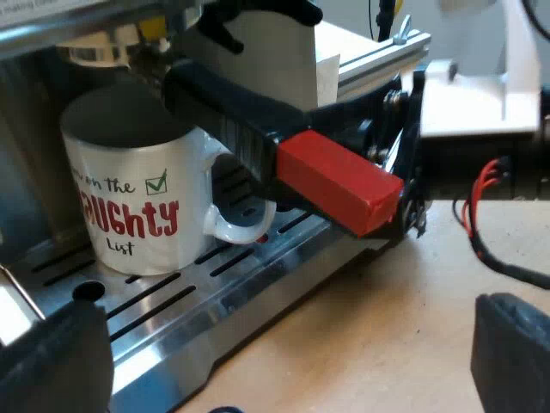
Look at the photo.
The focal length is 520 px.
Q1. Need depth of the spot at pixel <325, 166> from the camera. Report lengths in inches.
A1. approximately 7.4 in

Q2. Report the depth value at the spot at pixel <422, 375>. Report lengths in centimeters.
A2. approximately 34.8 cm

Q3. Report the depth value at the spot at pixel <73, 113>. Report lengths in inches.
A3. approximately 11.7 in

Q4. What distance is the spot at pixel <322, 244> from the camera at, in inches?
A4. approximately 14.5 in

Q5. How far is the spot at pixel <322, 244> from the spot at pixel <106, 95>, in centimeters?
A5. approximately 17.1 cm

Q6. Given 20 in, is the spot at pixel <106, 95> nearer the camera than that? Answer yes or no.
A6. yes

